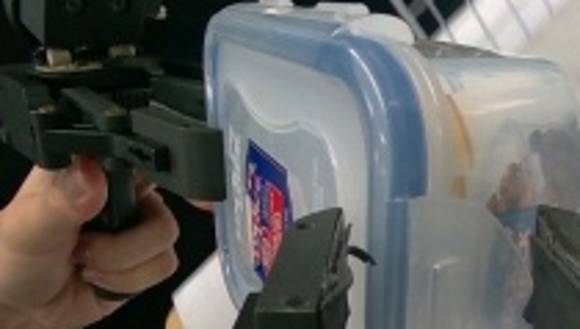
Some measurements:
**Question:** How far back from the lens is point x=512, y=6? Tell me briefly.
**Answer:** Measured from the camera, point x=512, y=6 is 457 millimeters away.

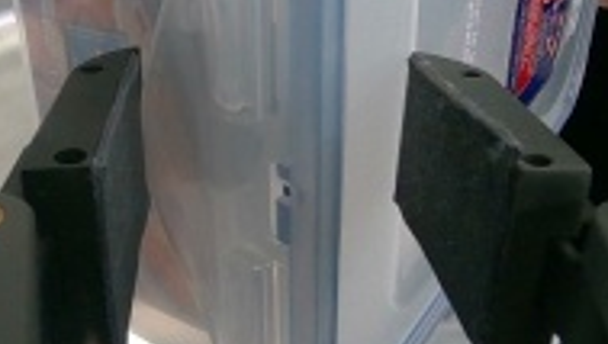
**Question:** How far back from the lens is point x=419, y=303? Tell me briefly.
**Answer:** Measured from the camera, point x=419, y=303 is 189 millimeters away.

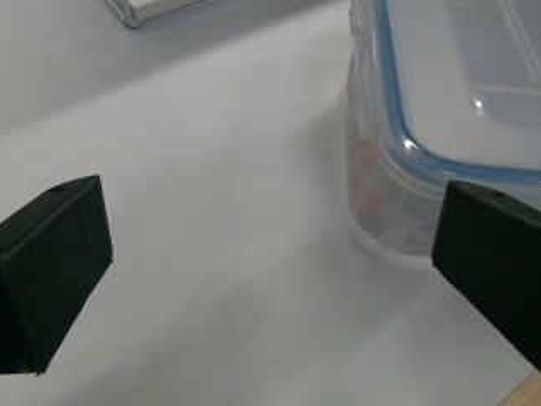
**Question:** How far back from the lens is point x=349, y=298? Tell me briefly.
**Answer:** Measured from the camera, point x=349, y=298 is 149 millimeters away.

